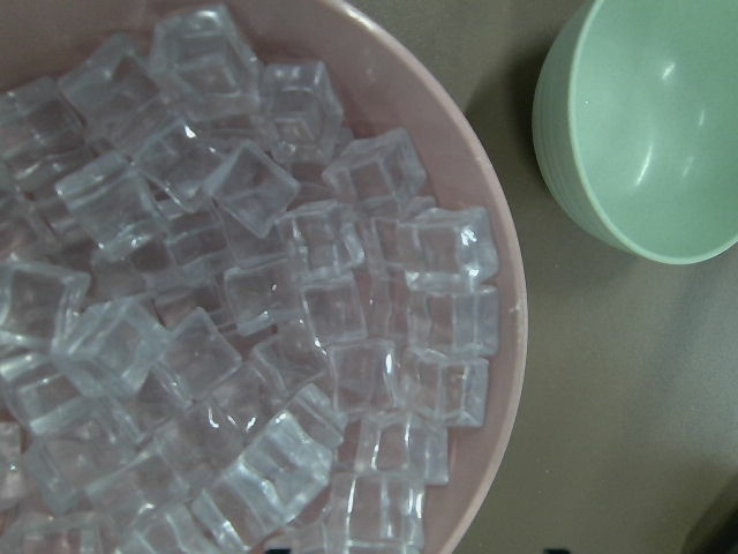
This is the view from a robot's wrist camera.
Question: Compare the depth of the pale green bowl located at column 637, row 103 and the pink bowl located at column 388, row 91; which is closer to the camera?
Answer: the pink bowl

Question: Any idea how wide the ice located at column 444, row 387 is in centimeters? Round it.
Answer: ~2 cm

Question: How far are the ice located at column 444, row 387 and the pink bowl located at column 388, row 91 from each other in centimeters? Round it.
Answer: ~10 cm

